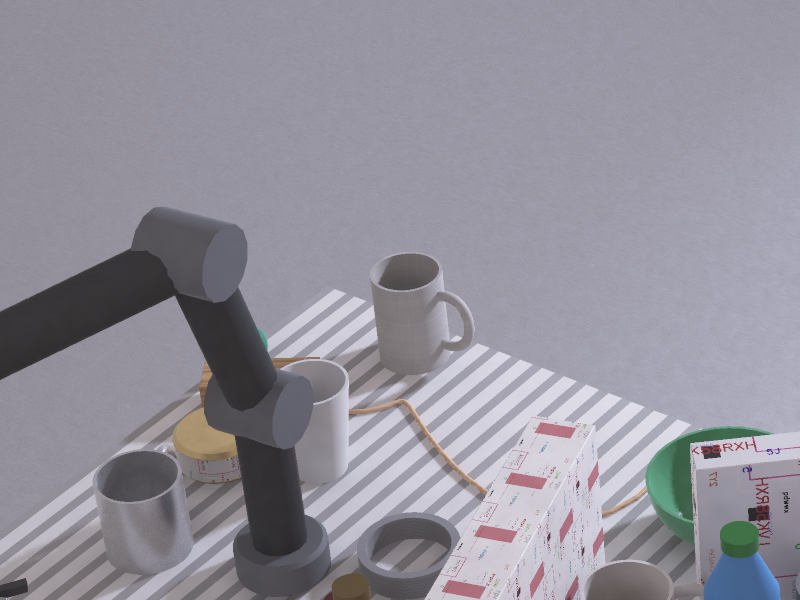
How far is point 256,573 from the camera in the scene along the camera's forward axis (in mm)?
2507

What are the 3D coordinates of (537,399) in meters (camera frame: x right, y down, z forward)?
(0.130, 0.094, 2.726)

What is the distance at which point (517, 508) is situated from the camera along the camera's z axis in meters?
2.289

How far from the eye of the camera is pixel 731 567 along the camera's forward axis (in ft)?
7.323

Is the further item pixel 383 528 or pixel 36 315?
pixel 383 528

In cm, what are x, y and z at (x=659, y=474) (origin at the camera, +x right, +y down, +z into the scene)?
(23.0, 15.5, 254.5)

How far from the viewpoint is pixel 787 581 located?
7.838ft

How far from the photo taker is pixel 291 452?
2.467 meters

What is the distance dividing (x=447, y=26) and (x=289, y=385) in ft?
8.149

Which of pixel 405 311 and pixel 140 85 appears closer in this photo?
pixel 405 311

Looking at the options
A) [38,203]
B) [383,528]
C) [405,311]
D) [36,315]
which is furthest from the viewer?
[38,203]

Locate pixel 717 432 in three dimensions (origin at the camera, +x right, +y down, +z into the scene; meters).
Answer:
(0.284, 0.118, 2.566)

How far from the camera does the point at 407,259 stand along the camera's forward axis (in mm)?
2783

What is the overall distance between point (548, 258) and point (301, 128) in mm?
577

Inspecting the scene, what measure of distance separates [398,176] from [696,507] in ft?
7.041

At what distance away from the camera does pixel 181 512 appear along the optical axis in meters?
2.555

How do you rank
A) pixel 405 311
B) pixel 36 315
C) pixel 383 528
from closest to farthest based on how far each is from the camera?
pixel 36 315 → pixel 383 528 → pixel 405 311

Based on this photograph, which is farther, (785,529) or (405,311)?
(405,311)

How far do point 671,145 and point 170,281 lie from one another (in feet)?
7.419

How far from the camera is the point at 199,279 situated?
89.18 inches

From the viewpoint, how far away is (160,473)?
2.592m

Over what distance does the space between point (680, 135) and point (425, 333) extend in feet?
5.876

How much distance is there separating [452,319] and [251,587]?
1.622 meters
